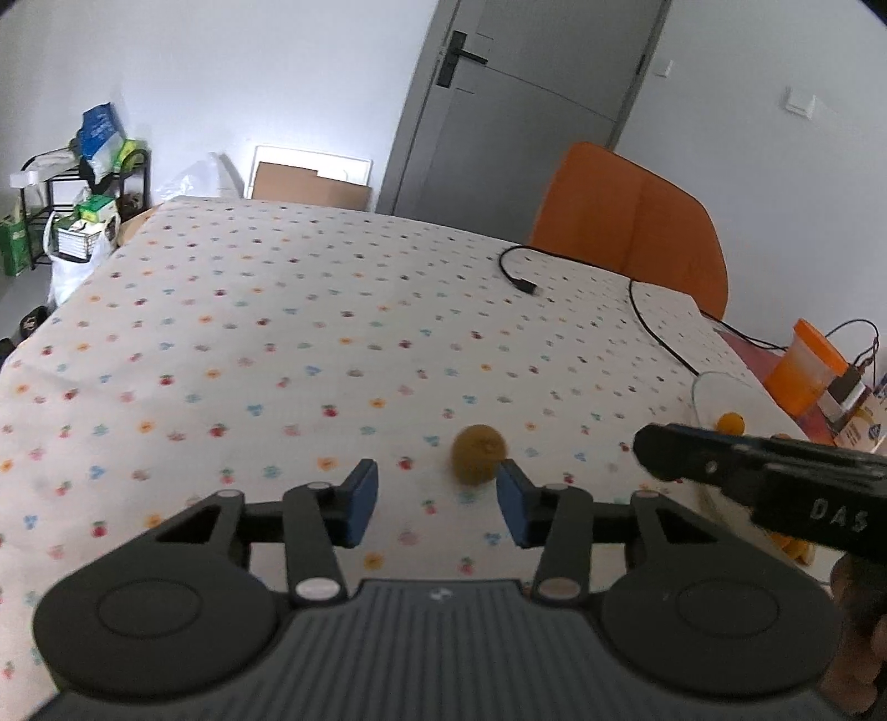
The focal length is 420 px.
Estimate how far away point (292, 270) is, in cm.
29.2
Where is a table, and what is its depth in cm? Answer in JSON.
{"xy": [276, 332], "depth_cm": 23.4}
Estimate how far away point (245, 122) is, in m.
1.233
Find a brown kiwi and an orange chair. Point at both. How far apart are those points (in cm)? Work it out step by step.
Brown kiwi: pixel (478, 454), depth ~ 18.3 cm
Orange chair: pixel (632, 221), depth ~ 69.2 cm
Offset across the image ~ 47.3 cm
Depth offset = 69.2 - 18.3 = 50.9 cm
Straight-line distance = sqrt(offset across the image**2 + depth offset**2) = sqrt(47.3**2 + 50.9**2) = 69.5 cm
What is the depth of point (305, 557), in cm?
6.9
